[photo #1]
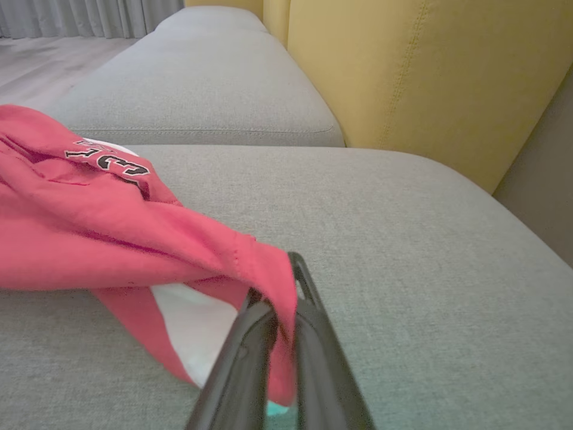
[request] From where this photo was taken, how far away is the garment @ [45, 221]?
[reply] about 6.3 inches
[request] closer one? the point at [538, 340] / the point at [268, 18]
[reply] the point at [538, 340]
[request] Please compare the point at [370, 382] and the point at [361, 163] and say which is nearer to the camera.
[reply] the point at [370, 382]
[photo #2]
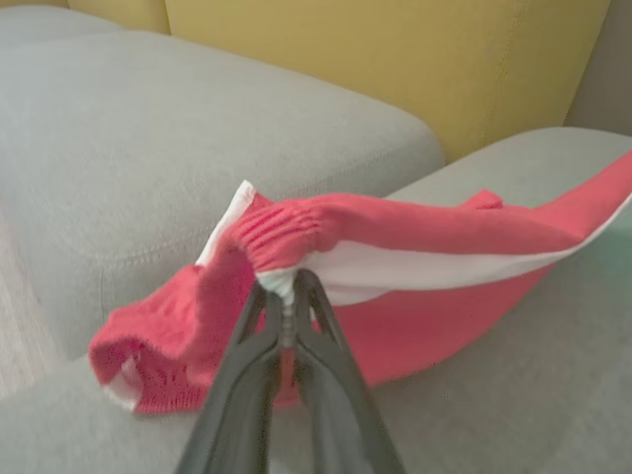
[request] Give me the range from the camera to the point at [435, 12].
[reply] about 24.1 inches
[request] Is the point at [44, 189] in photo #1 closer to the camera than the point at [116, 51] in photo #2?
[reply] yes
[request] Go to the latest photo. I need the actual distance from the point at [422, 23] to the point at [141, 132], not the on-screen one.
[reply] about 17.7 inches
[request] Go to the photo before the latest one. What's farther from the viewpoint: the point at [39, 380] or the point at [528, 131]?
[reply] the point at [528, 131]
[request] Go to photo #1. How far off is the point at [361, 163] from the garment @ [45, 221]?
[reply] about 12.2 inches
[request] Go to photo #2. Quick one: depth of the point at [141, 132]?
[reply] about 19.7 inches
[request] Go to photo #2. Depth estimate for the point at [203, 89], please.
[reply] about 25.2 inches
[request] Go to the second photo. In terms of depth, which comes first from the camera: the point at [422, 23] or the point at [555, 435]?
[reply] the point at [555, 435]
